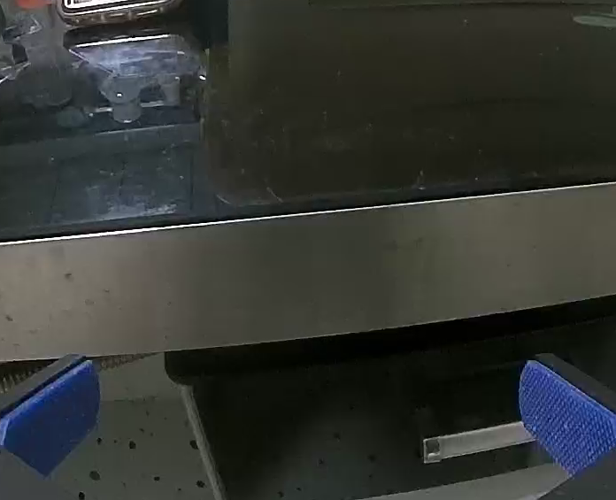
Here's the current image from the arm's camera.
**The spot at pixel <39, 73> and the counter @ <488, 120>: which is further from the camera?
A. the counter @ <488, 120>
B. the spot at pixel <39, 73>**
B

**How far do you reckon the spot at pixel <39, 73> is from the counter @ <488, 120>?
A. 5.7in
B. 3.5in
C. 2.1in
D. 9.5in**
D

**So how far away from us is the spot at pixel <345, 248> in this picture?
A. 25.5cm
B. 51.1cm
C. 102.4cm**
A

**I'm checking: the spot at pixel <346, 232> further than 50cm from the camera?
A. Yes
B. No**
B

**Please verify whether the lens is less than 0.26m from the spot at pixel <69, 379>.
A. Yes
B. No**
A

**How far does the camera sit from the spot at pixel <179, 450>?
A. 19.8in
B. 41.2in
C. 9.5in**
B

